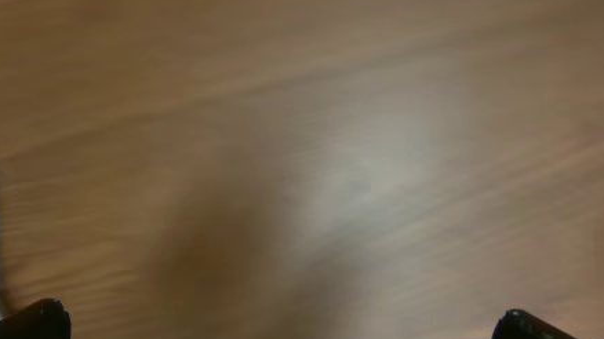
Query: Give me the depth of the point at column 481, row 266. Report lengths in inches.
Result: 12.9 in
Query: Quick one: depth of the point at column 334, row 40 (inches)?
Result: 13.6 in
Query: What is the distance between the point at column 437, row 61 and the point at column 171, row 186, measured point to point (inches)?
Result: 8.8 in
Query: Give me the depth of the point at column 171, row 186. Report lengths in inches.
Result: 13.1 in
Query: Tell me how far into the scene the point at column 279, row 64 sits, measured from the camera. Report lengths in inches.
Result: 13.5 in
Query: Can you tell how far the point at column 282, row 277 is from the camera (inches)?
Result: 12.9 in
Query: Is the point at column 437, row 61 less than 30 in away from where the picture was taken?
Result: Yes
